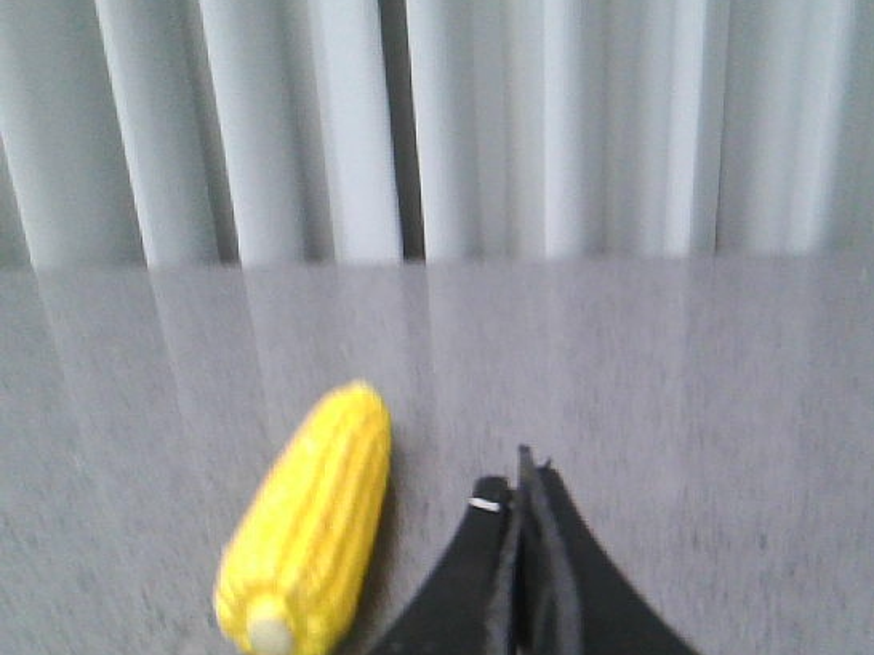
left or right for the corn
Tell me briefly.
Hmm, left.

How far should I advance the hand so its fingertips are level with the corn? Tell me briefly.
15.0 cm from the fingertips.

